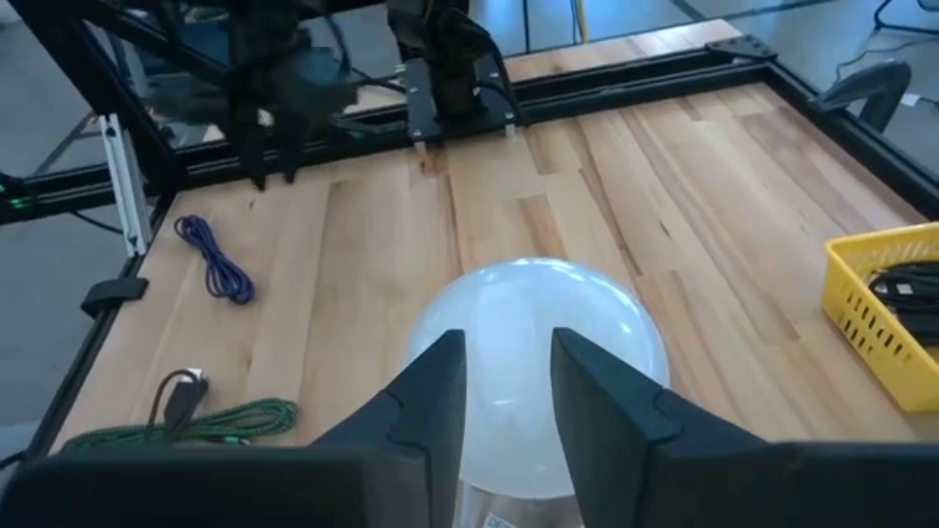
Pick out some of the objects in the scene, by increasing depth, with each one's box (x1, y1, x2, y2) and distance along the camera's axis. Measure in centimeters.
1. white plate: [408, 258, 669, 499], 17.5 cm
2. yellow plastic basket: [822, 223, 939, 412], 27.3 cm
3. black cable bundle: [869, 261, 939, 346], 30.6 cm
4. green rope: [63, 399, 298, 450], 34.4 cm
5. dark blue rope: [175, 216, 255, 305], 44.1 cm

